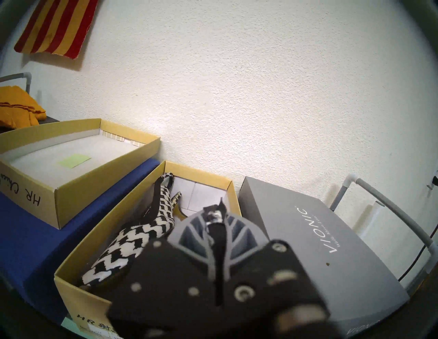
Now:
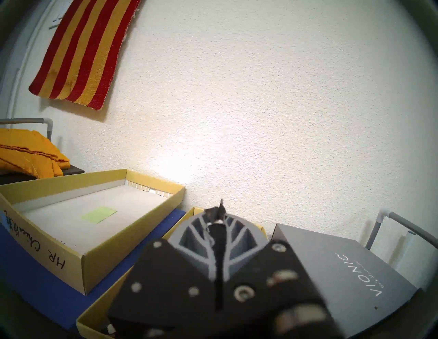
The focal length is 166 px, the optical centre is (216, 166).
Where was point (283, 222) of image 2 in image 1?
[252, 176]
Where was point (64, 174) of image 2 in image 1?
[40, 123]
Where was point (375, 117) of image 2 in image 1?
[355, 84]
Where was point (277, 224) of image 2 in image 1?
[246, 177]
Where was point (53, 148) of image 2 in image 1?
[31, 100]
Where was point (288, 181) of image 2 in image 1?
[260, 137]
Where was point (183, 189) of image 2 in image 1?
[159, 140]
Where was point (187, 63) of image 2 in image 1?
[167, 9]
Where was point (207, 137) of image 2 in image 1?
[184, 88]
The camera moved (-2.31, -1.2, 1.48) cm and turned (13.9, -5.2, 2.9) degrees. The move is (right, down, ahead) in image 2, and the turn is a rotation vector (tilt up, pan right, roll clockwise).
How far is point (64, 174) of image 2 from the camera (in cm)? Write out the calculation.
In image 1: (40, 123)
Lens distortion: too large to triangulate
Estimated depth ≈ 29.3 cm
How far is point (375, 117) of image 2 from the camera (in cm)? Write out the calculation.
In image 1: (355, 84)
Lens distortion: too large to triangulate
Estimated depth ≈ 30.8 cm
